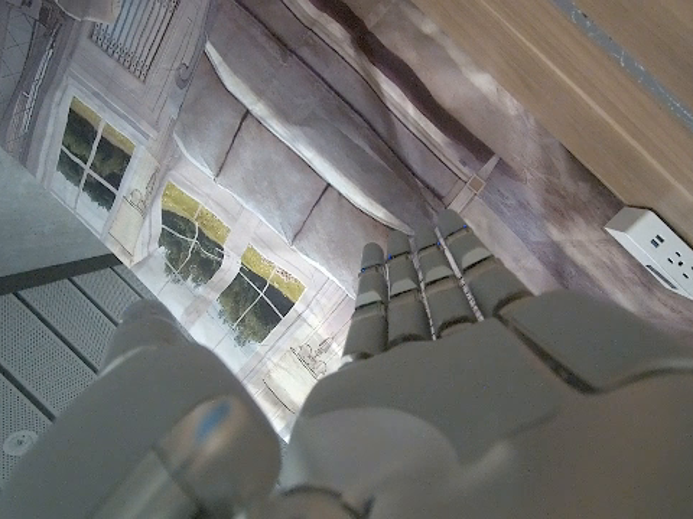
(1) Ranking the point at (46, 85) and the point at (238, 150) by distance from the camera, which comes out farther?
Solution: point at (46, 85)
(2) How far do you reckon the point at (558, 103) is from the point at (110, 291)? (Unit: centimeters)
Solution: 185.6
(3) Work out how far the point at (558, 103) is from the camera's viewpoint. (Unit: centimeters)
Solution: 41.3
